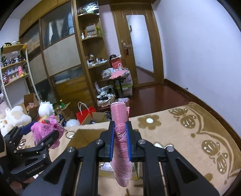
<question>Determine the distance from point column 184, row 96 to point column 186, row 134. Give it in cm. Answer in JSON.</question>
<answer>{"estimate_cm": 139.0}</answer>
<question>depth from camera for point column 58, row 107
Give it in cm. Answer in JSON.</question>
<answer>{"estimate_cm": 114.3}</answer>
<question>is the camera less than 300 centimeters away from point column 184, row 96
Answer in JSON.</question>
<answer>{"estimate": true}</answer>
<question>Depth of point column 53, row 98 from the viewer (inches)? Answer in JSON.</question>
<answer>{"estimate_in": 57.3}</answer>
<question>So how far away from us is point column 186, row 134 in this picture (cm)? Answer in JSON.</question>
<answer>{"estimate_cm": 30.3}</answer>
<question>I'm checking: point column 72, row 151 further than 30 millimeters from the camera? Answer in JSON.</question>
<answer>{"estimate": true}</answer>
